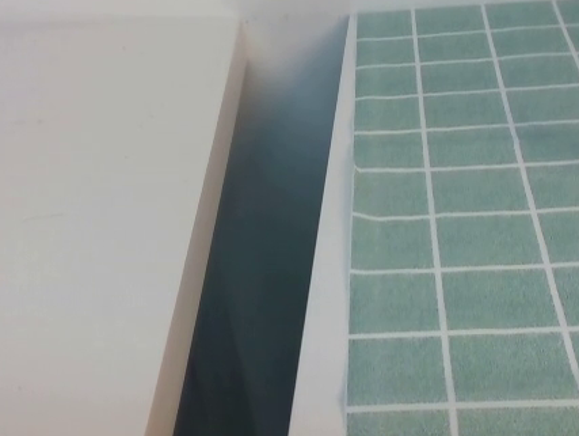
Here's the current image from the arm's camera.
[INFO] the table @ <494, 237> distance from viewpoint: 39.5 centimeters
[INFO] depth order the spot at pixel <364, 132> vs the spot at pixel <307, 72> - farther: The spot at pixel <307, 72>
[INFO] nearer to lens (the spot at pixel <571, 317> / the spot at pixel <244, 16>): The spot at pixel <571, 317>
[INFO] distance from camera to the spot at pixel <486, 295>: 36.4 centimeters
[INFO] the spot at pixel <517, 406> z-depth: 31.1 centimeters
